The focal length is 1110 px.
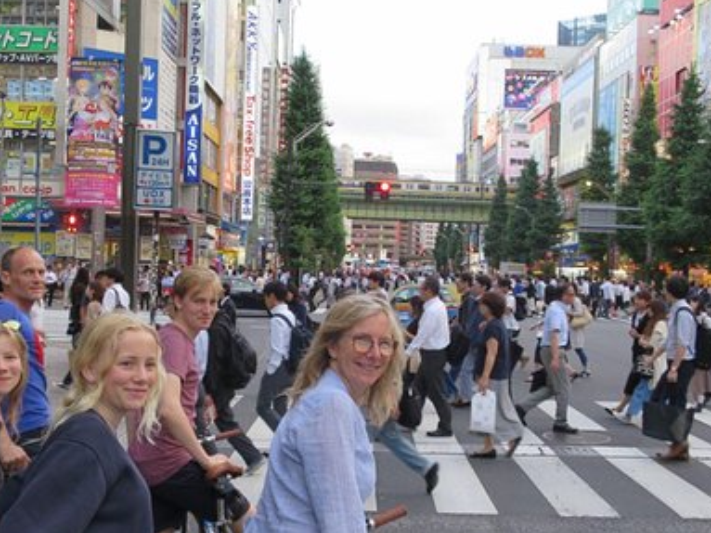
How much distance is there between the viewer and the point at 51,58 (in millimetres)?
52046

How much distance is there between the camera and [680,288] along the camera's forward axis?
11291mm

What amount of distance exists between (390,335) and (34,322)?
454 cm

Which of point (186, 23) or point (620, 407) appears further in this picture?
point (186, 23)

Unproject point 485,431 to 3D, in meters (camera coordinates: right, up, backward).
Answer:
(1.29, -1.64, -10.89)

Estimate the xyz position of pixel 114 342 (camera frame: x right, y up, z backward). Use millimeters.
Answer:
(-615, -194, -2821)

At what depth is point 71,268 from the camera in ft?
130

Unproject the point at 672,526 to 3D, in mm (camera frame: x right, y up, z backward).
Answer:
(2330, -1907, -8040)

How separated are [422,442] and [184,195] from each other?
49.9m

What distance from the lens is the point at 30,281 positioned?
621 cm

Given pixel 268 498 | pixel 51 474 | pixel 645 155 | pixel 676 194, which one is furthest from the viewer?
pixel 645 155

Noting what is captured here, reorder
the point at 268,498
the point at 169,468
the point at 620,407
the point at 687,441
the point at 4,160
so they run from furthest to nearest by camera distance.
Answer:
the point at 4,160, the point at 620,407, the point at 687,441, the point at 169,468, the point at 268,498

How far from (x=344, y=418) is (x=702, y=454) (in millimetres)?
9488

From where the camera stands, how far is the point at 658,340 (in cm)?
1307

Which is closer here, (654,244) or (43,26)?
(43,26)

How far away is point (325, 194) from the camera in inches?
2881

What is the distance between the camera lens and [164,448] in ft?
16.0

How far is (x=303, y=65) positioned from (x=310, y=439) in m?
68.2

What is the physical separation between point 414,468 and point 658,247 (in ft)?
183

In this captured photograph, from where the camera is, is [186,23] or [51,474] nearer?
[51,474]

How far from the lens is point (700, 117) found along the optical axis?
64375 millimetres

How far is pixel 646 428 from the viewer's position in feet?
35.9

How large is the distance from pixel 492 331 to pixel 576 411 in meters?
4.48
